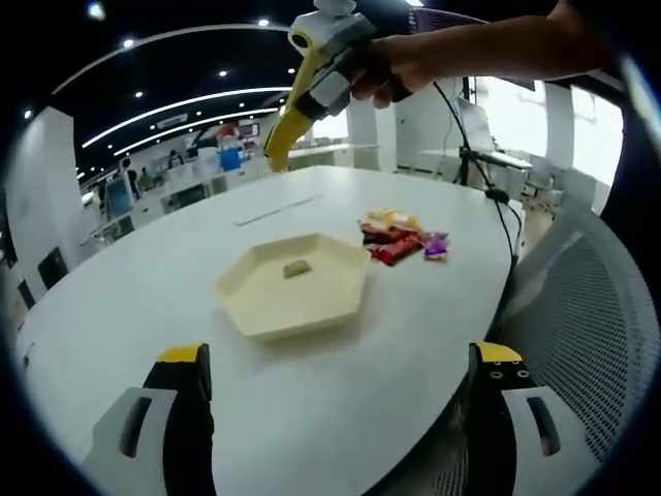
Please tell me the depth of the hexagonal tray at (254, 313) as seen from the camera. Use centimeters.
Around 25.9 cm.
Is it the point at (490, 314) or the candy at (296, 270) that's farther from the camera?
The candy at (296, 270).
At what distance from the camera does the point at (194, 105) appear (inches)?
Around 153.6 in.
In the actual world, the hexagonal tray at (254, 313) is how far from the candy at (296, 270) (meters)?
Around 0.097 m.
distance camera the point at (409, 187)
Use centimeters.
Around 73.5 cm.
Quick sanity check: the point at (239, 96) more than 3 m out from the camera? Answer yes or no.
Yes.
